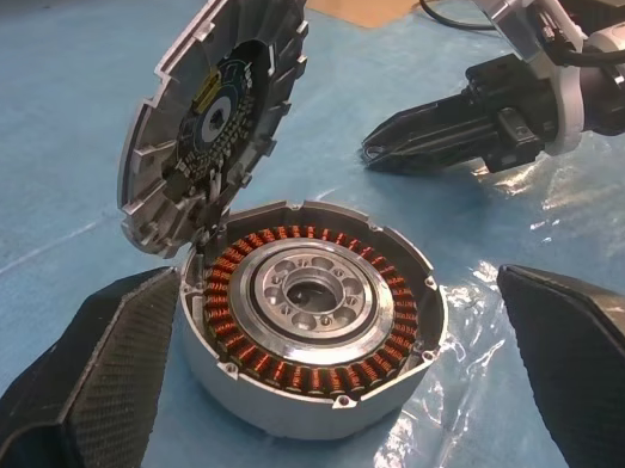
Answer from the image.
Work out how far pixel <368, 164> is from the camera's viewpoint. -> 29.6 cm
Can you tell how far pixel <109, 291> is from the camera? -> 8.1 cm
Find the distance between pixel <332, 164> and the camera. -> 29.5 cm
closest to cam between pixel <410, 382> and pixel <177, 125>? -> pixel <177, 125>
